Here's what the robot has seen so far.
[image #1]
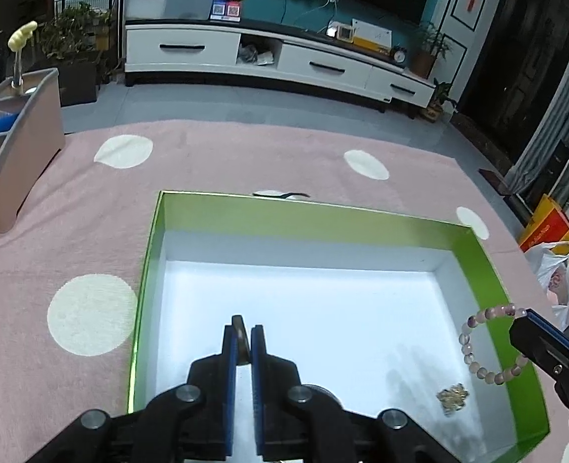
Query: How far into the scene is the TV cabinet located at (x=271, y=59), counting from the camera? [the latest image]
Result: 1586 mm
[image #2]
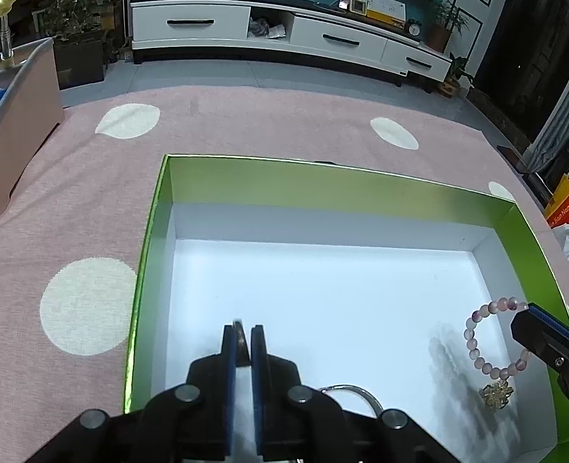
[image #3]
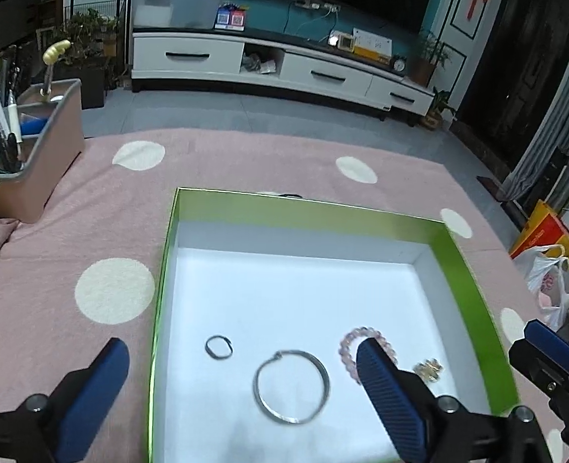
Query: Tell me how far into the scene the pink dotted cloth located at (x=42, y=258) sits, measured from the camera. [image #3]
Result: 222 mm
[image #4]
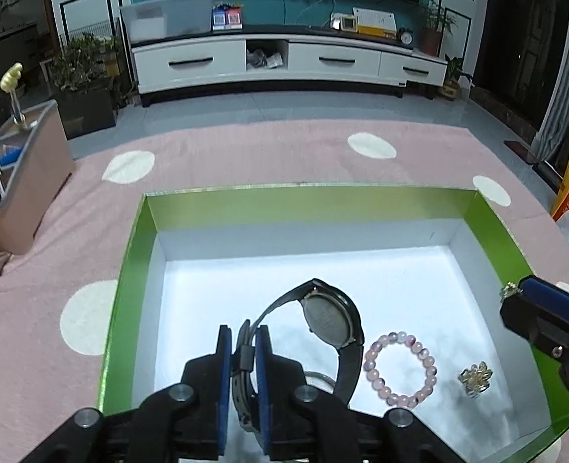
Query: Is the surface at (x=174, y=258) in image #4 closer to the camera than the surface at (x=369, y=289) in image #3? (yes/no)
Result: yes
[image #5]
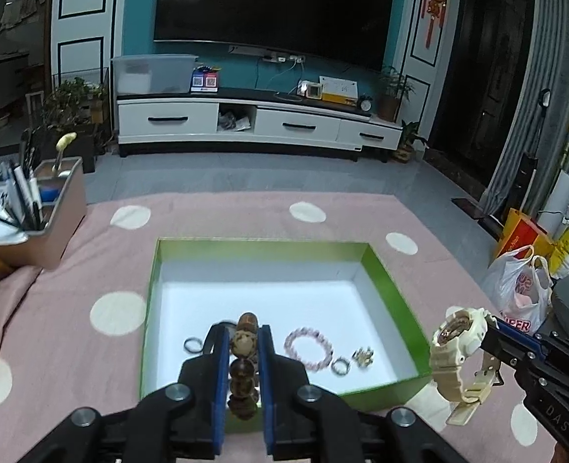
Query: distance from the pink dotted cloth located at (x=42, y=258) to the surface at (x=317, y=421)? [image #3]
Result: 284 mm
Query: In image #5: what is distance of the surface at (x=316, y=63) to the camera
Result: 2015 mm
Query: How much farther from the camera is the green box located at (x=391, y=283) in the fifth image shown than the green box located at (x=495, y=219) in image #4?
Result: 143 mm
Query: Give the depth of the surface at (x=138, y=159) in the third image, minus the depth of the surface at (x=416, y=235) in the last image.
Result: -260 mm
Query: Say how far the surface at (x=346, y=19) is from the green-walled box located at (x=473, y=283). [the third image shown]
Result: 2099 mm
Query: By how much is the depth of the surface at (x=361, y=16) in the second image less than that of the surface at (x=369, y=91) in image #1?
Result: 293 mm
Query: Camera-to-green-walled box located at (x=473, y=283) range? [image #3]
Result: 254 mm
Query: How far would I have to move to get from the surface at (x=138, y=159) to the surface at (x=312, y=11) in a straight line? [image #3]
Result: 1906 mm
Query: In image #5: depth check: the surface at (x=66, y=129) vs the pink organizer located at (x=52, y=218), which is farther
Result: the surface at (x=66, y=129)
